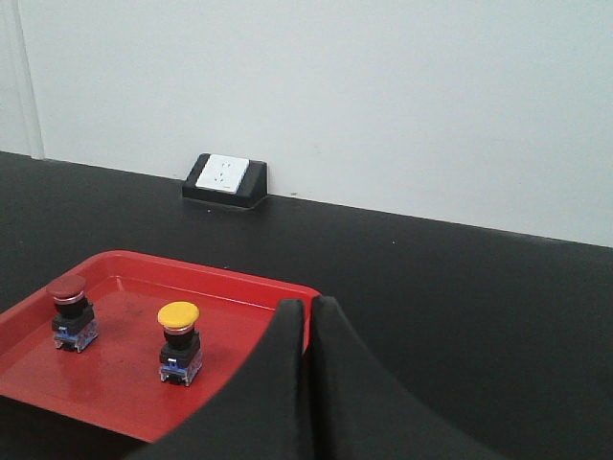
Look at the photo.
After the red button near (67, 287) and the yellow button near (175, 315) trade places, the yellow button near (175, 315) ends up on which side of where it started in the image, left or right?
left
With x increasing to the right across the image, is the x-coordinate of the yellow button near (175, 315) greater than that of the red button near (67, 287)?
yes
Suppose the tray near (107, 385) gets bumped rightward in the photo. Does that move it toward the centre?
yes
